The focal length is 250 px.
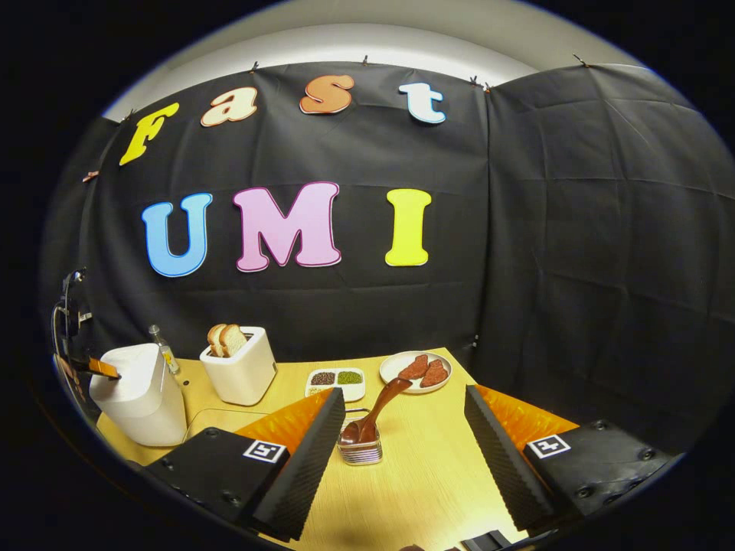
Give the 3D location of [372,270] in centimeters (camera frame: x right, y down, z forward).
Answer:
(1.6, -1.9, 82.4)

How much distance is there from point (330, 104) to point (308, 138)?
198 mm

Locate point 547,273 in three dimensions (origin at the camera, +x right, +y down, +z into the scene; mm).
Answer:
(600, -12, 659)

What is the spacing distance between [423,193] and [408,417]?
79.5 centimetres

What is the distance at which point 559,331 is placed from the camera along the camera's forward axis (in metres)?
0.599

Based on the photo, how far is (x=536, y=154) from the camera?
63.7 centimetres

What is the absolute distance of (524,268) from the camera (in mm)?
753

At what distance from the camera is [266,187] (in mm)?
702

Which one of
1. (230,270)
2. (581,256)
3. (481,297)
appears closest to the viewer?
(581,256)

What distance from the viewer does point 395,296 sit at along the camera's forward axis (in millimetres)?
856

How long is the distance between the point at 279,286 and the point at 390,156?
0.638 meters

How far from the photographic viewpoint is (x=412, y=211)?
2.696ft

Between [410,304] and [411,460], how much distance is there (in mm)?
623

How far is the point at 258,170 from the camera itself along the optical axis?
0.683 metres

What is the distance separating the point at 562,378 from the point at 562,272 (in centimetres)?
41.9

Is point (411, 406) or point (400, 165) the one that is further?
point (400, 165)

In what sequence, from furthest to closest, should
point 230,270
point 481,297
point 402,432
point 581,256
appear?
point 481,297, point 230,270, point 581,256, point 402,432

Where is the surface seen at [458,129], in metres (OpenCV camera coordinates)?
(0.361, -0.717, 0.812)

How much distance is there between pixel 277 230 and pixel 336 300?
0.326m

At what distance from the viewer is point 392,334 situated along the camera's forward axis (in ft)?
2.868

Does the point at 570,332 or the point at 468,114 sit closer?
the point at 570,332

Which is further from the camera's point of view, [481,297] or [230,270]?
[481,297]

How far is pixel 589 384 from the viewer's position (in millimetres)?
449
